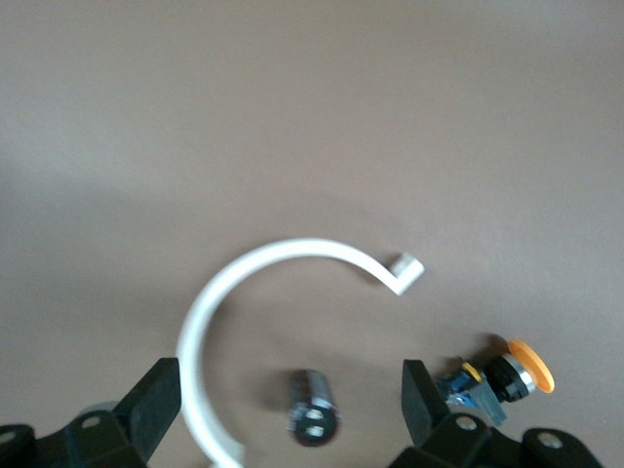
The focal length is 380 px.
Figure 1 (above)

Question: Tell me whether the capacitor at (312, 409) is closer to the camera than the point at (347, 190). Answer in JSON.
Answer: {"estimate": true}

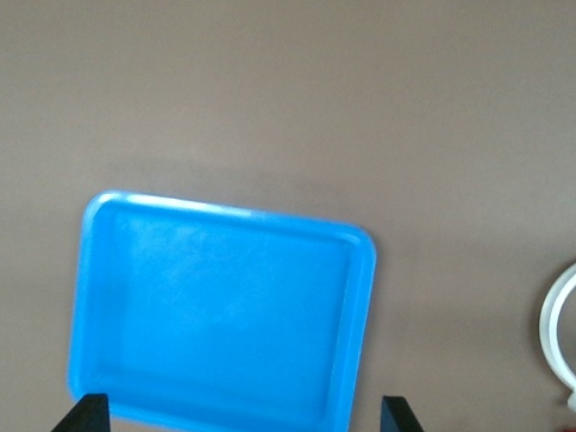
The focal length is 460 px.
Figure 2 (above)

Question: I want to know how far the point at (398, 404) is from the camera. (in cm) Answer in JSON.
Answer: {"estimate_cm": 13.8}

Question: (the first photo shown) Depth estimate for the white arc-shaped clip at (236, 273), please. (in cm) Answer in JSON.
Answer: {"estimate_cm": 23.1}

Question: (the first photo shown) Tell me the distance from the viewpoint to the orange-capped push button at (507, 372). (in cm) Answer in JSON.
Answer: {"estimate_cm": 24.1}

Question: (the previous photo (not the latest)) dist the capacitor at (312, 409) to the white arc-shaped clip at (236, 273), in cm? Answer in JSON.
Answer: {"estimate_cm": 9.0}

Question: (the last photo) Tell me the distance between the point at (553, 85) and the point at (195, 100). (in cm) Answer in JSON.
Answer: {"estimate_cm": 38.8}

